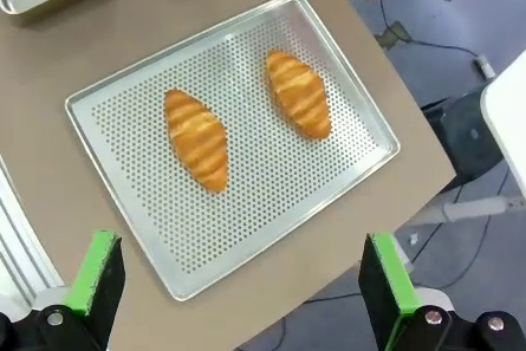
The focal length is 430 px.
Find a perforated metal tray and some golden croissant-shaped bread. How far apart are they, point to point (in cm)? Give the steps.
Perforated metal tray: at (197, 233), depth: about 54.7 cm
Golden croissant-shaped bread: at (197, 132), depth: about 53.5 cm
Offset in the image plane: about 13.3 cm
Depth offset = 54.7 - 53.5 = 1.2 cm
Distance = sqrt(offset in the image plane^2 + depth offset^2) = sqrt(13.3^2 + 1.2^2) = 13.4 cm
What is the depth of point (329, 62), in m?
0.664
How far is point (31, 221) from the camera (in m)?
0.501
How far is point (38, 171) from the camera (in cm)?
51.9
